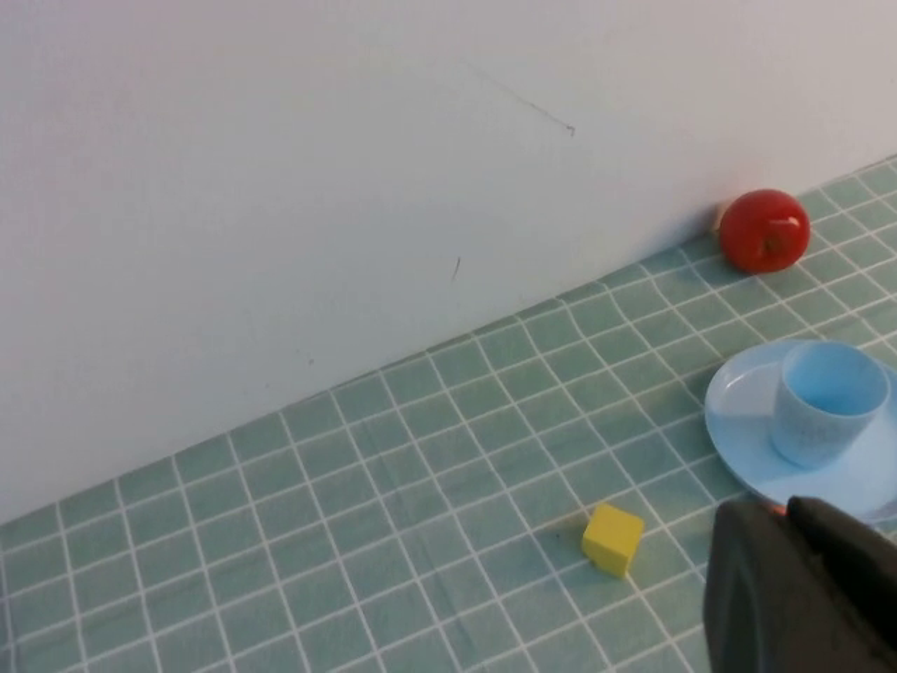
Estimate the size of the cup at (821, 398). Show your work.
Actual size ≈ 10.6 cm
Endpoints: (779, 453), (857, 351)
Apparent size = √((857 − 779)² + (453 − 351)²) = 128 px
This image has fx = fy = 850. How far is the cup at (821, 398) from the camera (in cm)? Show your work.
Distance = focal length × actual size ÷ apparent size = 850 × 10.6 ÷ 128 = 70.4 cm
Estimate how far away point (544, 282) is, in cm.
82.5
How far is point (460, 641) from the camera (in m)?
0.64
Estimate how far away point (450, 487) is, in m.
0.73
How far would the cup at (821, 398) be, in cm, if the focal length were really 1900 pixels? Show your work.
Distance = focal length × actual size ÷ apparent size = 1900 × 10.6 ÷ 128 = 157.3 cm
